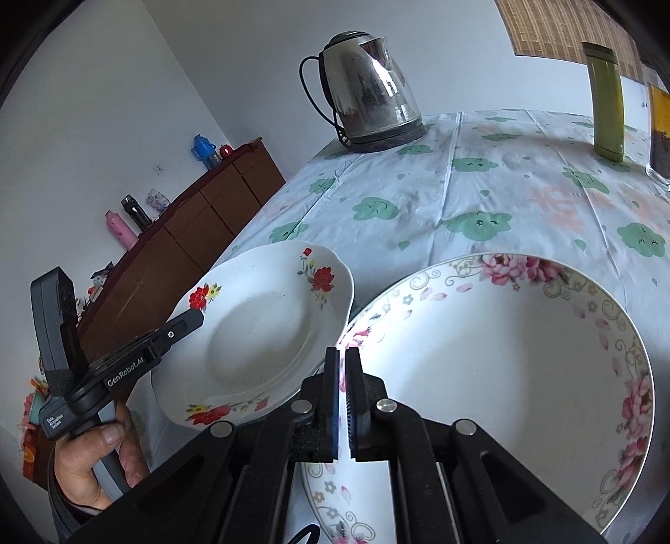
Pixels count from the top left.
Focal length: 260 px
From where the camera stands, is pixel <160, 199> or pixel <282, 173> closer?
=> pixel <160, 199>
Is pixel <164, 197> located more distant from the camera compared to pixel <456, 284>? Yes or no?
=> Yes.
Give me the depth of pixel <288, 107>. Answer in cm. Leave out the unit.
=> 167
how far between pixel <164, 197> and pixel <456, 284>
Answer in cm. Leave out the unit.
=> 233
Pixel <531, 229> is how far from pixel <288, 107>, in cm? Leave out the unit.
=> 213
